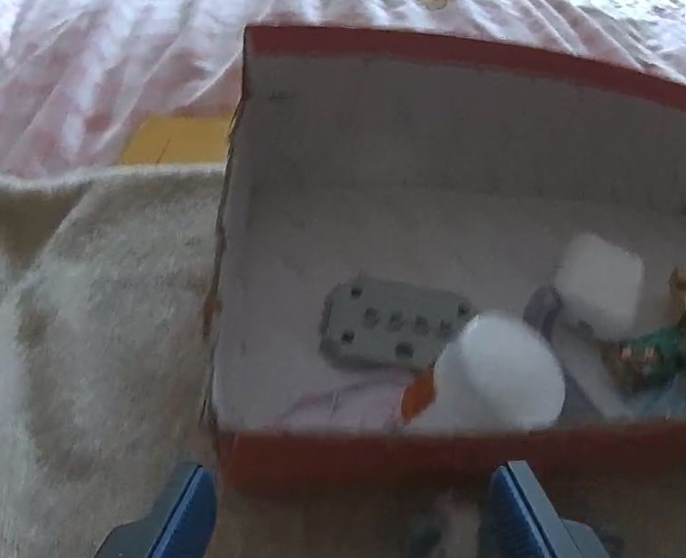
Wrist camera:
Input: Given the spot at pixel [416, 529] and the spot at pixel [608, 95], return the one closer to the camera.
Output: The spot at pixel [416, 529].
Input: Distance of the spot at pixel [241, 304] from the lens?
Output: 22.7 centimetres.
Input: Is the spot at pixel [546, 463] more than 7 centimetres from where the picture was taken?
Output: Yes.
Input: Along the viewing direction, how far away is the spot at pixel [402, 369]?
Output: 21.0 centimetres.
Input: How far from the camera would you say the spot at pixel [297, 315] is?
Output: 22.8 centimetres.
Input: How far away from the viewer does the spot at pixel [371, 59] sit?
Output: 23.2 centimetres.
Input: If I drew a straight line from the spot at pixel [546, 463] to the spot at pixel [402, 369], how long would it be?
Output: 6.7 centimetres.
